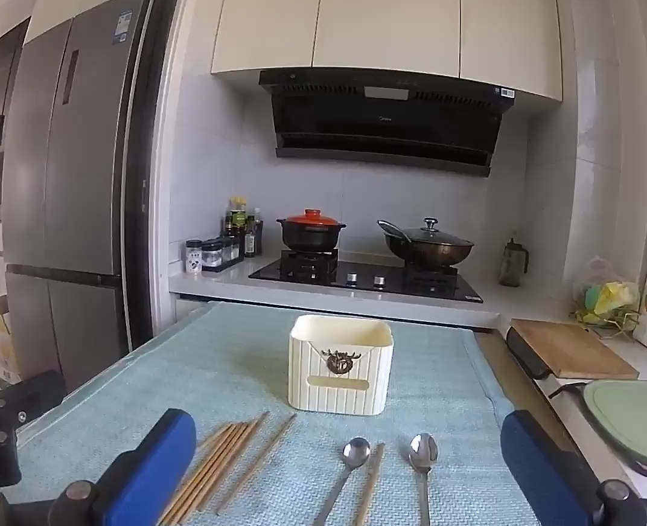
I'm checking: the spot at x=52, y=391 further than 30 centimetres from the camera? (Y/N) N
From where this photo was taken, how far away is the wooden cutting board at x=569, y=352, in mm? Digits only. 645
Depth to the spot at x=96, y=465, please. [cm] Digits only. 37.1
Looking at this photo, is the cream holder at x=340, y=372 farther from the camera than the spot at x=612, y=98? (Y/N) N
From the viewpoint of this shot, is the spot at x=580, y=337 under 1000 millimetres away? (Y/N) Y
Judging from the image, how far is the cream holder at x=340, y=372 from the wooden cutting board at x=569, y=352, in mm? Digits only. 504
